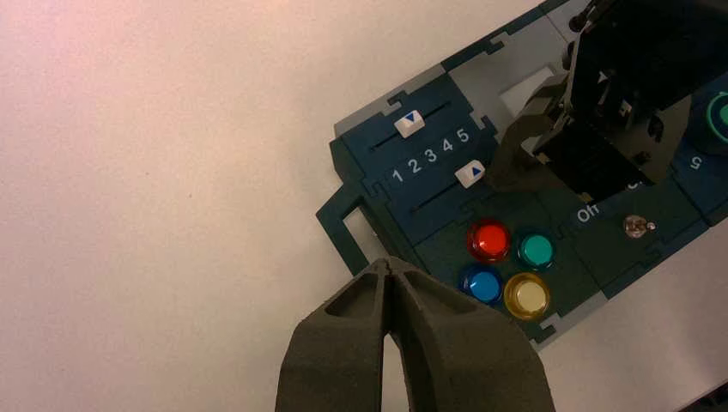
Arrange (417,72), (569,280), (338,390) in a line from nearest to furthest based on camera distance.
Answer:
(338,390), (569,280), (417,72)

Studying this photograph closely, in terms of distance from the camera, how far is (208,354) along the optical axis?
0.961 feet

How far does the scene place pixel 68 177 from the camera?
0.31m

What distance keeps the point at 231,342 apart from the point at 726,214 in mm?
394

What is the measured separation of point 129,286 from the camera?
0.30 metres

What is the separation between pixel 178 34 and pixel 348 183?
0.715 feet

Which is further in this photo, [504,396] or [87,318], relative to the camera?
[87,318]

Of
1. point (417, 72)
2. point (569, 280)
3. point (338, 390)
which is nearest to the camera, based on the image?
point (338, 390)

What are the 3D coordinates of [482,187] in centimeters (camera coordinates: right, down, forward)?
(9.0, -1.6, 28.0)

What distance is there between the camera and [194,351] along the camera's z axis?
0.29m

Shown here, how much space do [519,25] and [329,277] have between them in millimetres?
259

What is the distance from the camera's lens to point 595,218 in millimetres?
277

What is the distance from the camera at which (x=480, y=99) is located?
11.48 inches

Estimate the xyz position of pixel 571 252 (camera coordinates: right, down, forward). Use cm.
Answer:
(15.4, 3.2, 27.3)

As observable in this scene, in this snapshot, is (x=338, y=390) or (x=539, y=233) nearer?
(x=338, y=390)

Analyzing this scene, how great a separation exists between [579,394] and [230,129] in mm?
363

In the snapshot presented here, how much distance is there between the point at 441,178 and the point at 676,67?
5.83 inches

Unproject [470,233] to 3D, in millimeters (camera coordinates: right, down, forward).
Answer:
(78, 17, 271)

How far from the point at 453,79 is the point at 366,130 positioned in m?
0.08

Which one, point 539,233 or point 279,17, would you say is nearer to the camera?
point 539,233

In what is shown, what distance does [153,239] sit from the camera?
0.31 metres

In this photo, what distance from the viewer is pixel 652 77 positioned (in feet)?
0.54

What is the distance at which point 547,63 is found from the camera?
29.8cm
